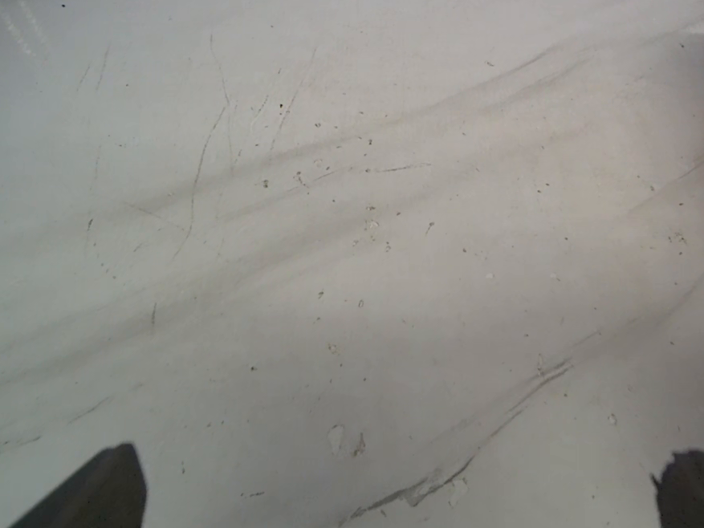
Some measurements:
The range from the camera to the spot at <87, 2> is 16.7 inches.
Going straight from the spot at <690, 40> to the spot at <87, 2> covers 18.5 inches.
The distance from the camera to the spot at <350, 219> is 12.2 inches.
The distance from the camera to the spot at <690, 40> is 14.5 inches.
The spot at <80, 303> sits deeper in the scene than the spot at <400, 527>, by 2.4 inches.
